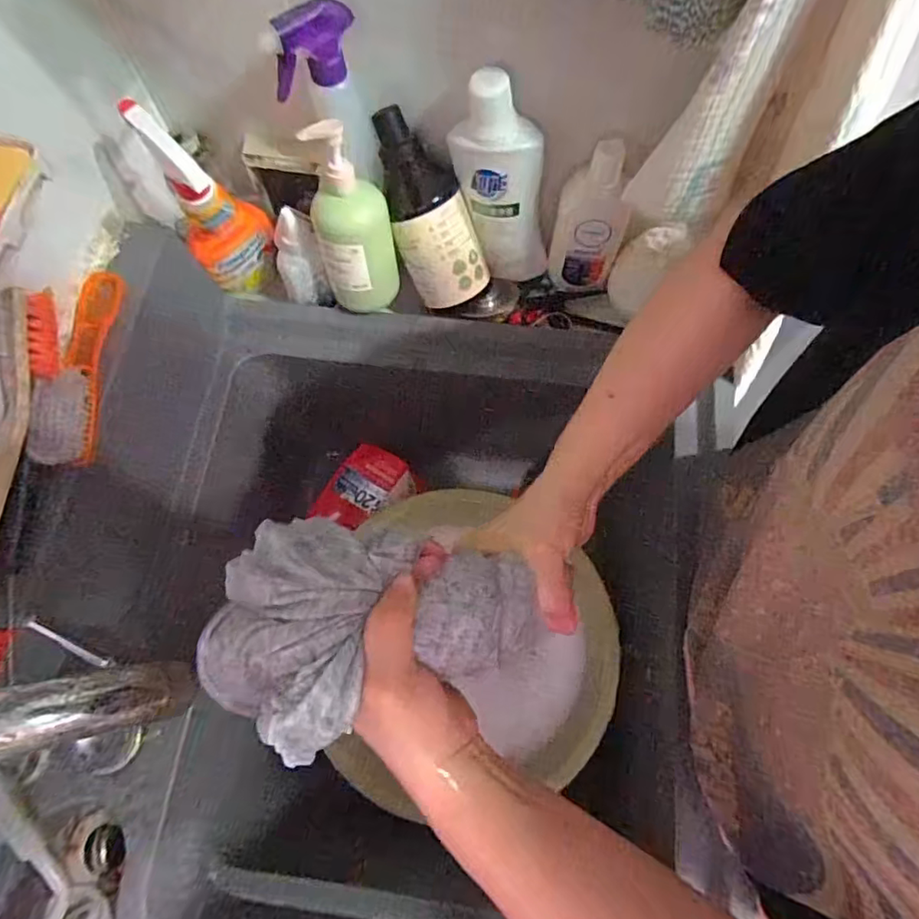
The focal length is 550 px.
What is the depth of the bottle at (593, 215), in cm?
60.2
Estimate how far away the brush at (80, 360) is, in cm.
48.0
